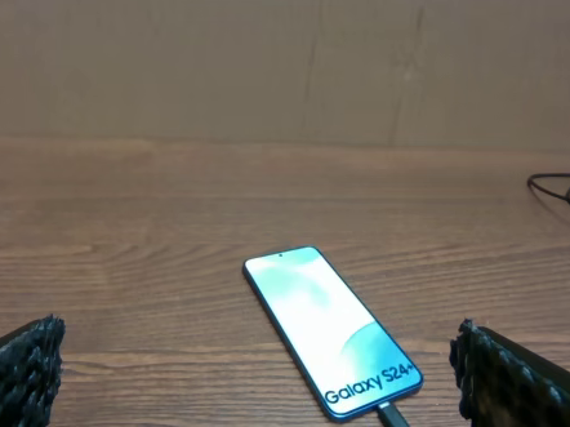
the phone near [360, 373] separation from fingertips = 21.3cm
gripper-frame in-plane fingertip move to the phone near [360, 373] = right by 6.6cm, then down by 15.7cm
